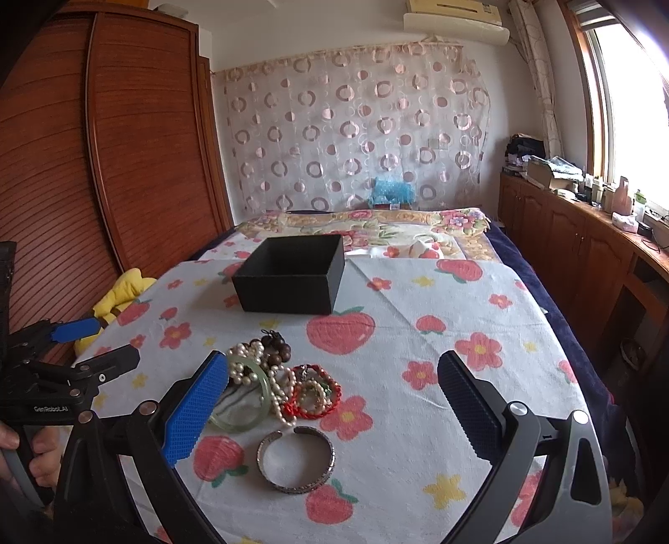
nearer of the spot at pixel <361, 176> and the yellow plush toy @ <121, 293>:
The yellow plush toy @ <121, 293>
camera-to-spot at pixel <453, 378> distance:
0.089 m
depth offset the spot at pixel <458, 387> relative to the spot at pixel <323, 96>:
-1.586 m
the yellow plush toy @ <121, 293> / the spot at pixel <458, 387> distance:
0.771 m
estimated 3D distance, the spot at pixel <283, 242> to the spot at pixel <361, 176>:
1.820 m
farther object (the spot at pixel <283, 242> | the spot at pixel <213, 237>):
The spot at pixel <213, 237>
